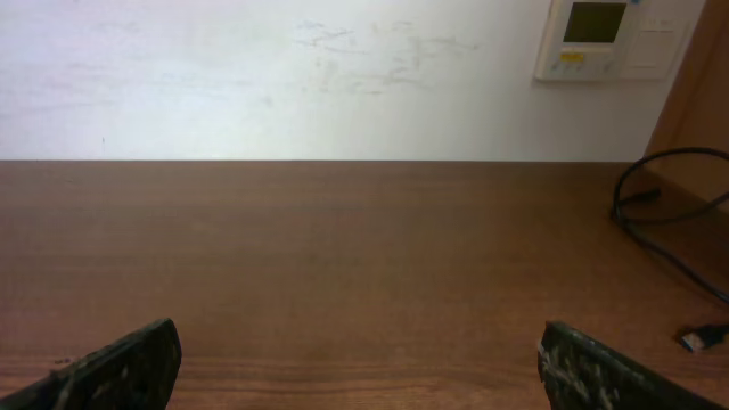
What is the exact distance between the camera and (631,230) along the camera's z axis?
1.530ft

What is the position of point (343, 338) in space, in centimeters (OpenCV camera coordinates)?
(-1.5, 11.3, 30.7)

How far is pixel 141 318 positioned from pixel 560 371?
339 millimetres

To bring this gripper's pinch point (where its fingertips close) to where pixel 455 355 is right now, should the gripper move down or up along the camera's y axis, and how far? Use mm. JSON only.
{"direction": "down", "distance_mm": 88}

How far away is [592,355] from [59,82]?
720 mm

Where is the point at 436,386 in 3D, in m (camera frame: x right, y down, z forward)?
(0.056, 0.135, 0.271)

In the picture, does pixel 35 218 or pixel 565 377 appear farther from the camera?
pixel 35 218

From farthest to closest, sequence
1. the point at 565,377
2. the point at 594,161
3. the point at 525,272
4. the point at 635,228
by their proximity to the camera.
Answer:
the point at 594,161, the point at 635,228, the point at 525,272, the point at 565,377

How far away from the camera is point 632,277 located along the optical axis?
389mm

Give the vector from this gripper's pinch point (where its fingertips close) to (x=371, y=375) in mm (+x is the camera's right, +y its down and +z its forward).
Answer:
(8, 95, 183)

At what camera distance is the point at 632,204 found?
53.4 centimetres

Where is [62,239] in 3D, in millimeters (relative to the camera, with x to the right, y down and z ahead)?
(-339, 41, 415)

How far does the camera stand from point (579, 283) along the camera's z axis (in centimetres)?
37.9

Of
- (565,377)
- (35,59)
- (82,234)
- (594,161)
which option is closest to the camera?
(565,377)

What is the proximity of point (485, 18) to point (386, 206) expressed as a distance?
317 mm

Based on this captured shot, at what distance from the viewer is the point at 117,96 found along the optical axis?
0.564 m

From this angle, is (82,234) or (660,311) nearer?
(660,311)

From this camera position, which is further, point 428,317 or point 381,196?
point 381,196

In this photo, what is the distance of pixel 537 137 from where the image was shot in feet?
2.106

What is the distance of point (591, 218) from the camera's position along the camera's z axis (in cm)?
49.4

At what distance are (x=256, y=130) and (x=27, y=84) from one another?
0.337 m

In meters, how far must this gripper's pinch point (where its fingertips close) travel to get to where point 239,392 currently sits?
0.214

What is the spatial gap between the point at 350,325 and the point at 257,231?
0.180 meters

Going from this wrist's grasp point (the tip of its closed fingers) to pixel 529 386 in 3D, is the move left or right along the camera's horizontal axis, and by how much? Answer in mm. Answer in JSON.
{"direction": "right", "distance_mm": 126}

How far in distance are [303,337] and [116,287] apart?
0.193 m

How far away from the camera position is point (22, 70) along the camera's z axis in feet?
1.762

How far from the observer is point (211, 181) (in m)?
0.552
